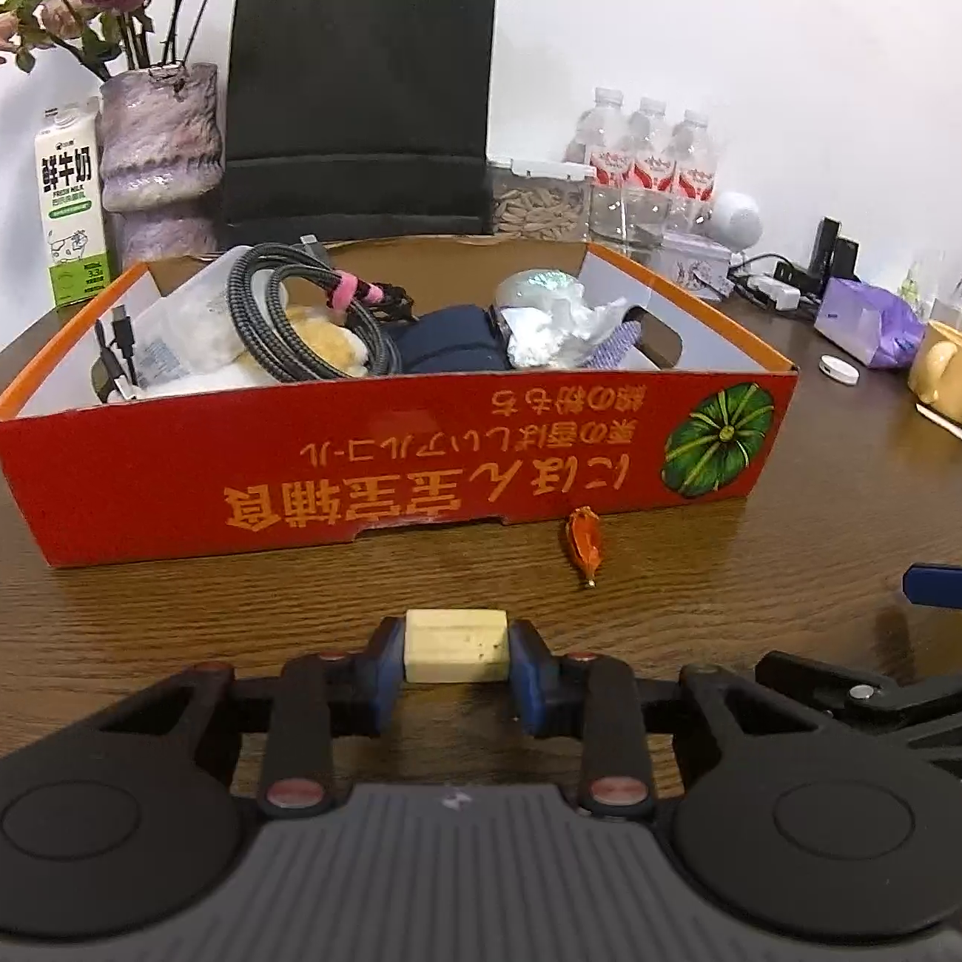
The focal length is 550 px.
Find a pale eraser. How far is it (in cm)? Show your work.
Pixel: (455, 654)
Edges: (456, 609), (456, 684)
Size in pixels = 684 - 609 = 75 px
Actual size: about 2.2 cm
Distance = focal length * actual size / size in pixels = 550 * 2.2 / 75 = 16.1 cm
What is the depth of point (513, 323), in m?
0.270
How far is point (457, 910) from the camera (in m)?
0.041
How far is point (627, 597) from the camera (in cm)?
19.9
